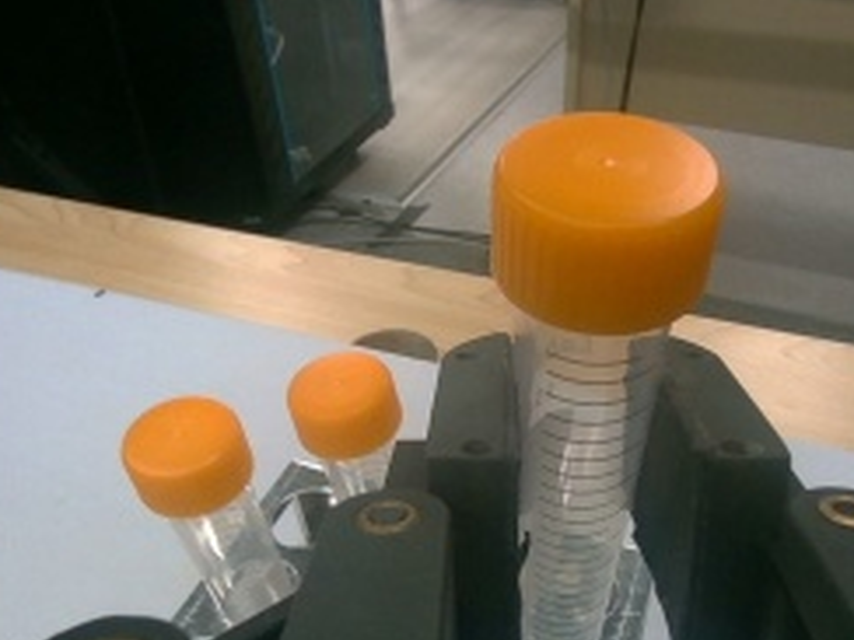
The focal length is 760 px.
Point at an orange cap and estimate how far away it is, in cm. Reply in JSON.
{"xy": [607, 187], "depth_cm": 6.2}
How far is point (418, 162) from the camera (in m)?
2.029
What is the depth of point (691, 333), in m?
0.402
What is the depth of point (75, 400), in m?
0.334
